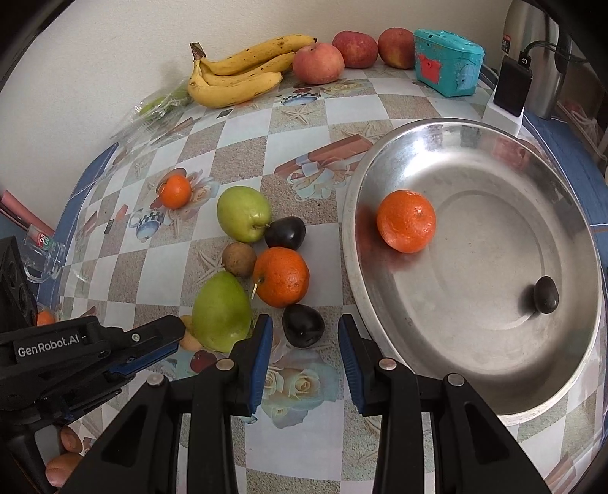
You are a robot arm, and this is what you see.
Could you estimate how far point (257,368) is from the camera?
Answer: Estimated at 3.1 inches.
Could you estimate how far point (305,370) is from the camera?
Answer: Estimated at 5.3 inches.
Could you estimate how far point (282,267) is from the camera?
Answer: Estimated at 5.2 inches.
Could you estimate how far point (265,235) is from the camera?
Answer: Estimated at 6.2 inches.
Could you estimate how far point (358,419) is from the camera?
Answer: Estimated at 4.6 inches.
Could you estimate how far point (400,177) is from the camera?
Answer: Estimated at 6.4 inches.
